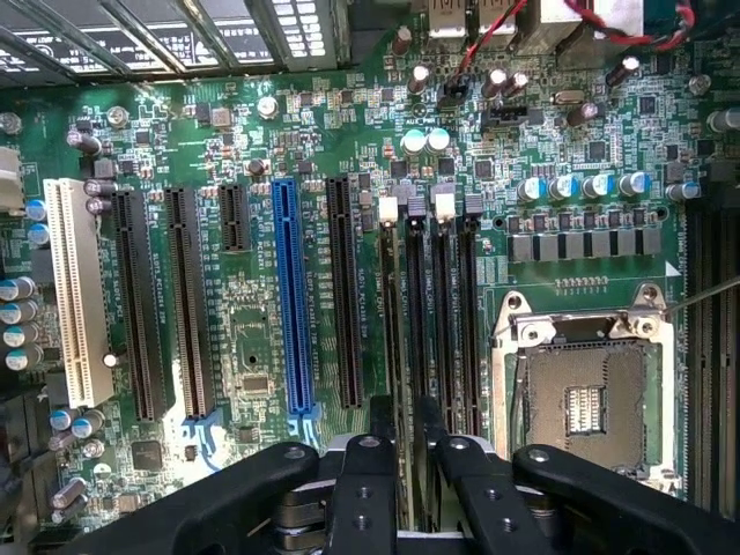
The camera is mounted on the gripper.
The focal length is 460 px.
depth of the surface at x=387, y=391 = 18.8 cm
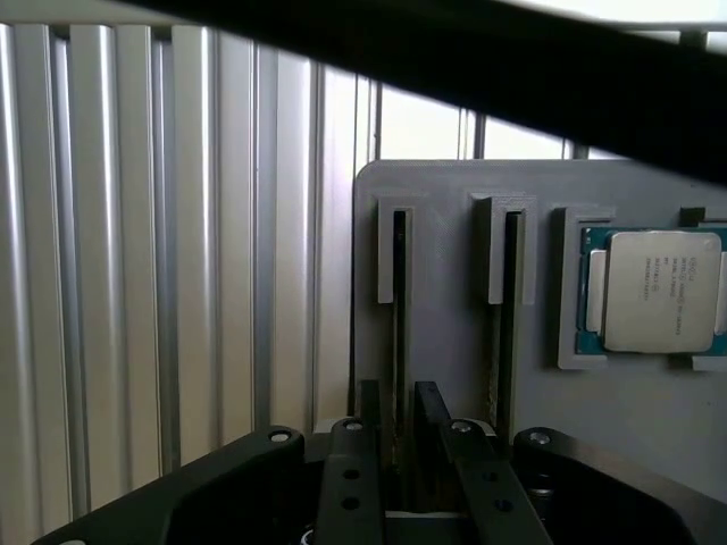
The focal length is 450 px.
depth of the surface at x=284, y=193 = 17.7 cm
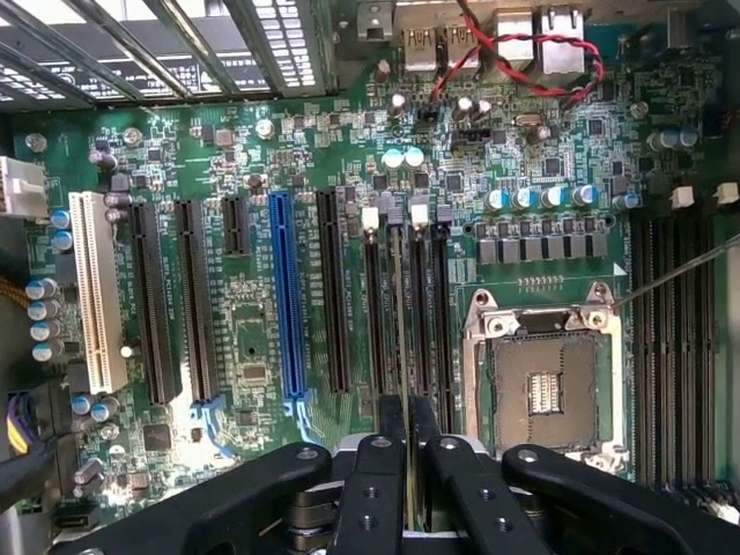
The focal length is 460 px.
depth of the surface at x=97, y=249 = 19.0 cm
